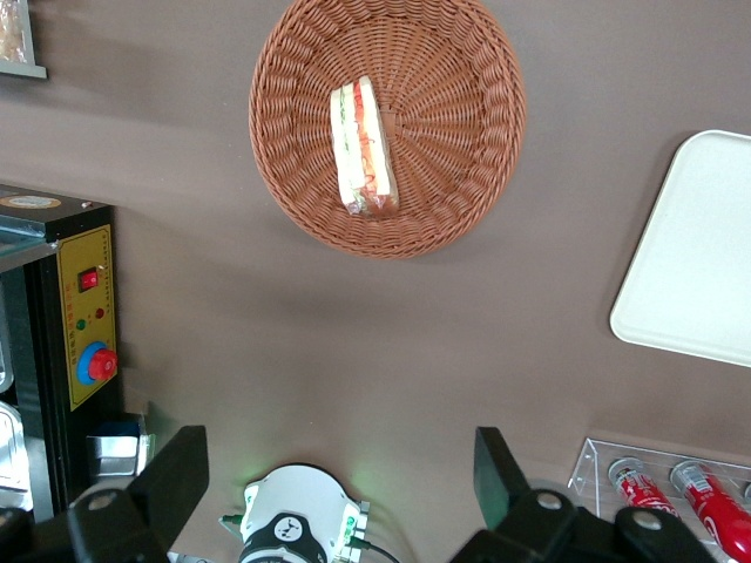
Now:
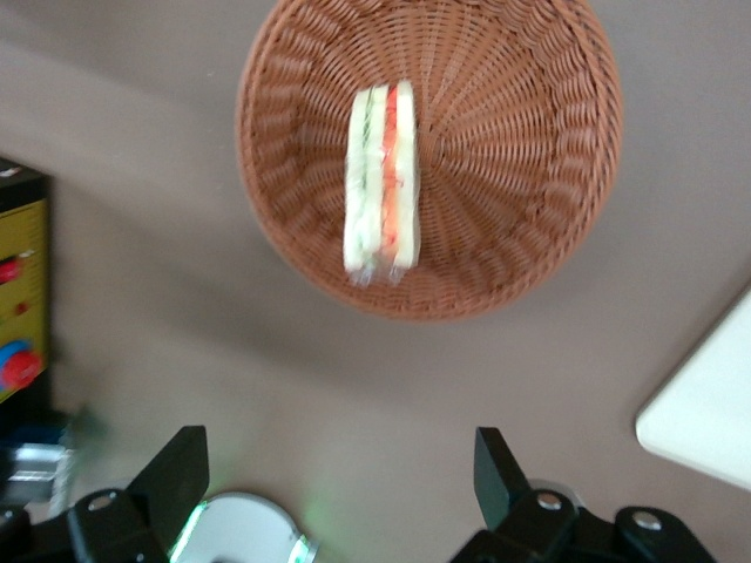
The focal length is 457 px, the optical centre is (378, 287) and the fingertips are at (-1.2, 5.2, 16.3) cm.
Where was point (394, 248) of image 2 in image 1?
[375, 183]
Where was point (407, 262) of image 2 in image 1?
[387, 193]
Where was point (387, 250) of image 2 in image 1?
[370, 185]
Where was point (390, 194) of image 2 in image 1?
[366, 149]
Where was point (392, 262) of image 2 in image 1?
[375, 193]
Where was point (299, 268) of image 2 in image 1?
[311, 229]
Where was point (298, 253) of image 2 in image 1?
[309, 219]
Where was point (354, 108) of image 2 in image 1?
[332, 101]
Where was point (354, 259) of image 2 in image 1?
[348, 198]
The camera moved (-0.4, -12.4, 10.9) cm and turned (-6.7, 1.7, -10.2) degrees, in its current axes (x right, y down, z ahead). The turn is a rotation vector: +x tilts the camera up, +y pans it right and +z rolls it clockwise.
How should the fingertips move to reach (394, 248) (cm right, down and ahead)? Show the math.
In image 1: (375, 183)
Lens distortion: small
Without the rotation = (375, 183) rotated by (6.7, -1.7, 10.2) degrees = (385, 125)
Shift in y = 125 − 248 = -123 px
Pixels from centre = 125 − 287 = -162 px
Depth = (focal length × move down − pixels from centre × move ahead) / shift = (457 × (-12.4) − (-162) × 10.9) / (-123) = (-5666.8 − (-1765.8)) / (-123) = -3901 / (-123) = 31.7 cm
Right of the camera = (x − centre x) × depth / focal length = (394 − 378) × 31.7 / 457 = 1.1 cm
Down from the camera = (y − centre y) × depth / focal length = (248 − 287) × 31.7 / 457 = -2.7 cm
From the fingertips = (right, down, depth) − fingertips = (1.1, -2.7, 31.7) − (-1.2, 5.2, 16.3) = (2.3, -7.9, 15.4) cm
Is that point where the fingertips would close? no
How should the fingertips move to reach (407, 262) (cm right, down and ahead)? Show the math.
In image 1: (387, 193)
Lens distortion: small
Without the rotation = (387, 193) rotated by (6.7, -1.7, 10.2) degrees = (395, 138)
Shift in y = 138 − 262 = -124 px
Pixels from centre = 138 − 287 = -149 px
Depth = (focal length × move down − pixels from centre × move ahead) / shift = (457 × (-12.4) − (-149) × 10.9) / (-124) = (-5666.8 − (-1624.1)) / (-124) = -4042.7 / (-124) = 32.6 cm
Right of the camera = (x − centre x) × depth / focal length = (407 − 378) × 32.6 / 457 = 2.1 cm
Down from the camera = (y − centre y) × depth / focal length = (262 − 287) × 32.6 / 457 = -1.8 cm
From the fingertips = (right, down, depth) − fingertips = (2.1, -1.8, 32.6) − (-1.2, 5.2, 16.3) = (3.3, -7.0, 16.3) cm
Is that point where the fingertips would close? no
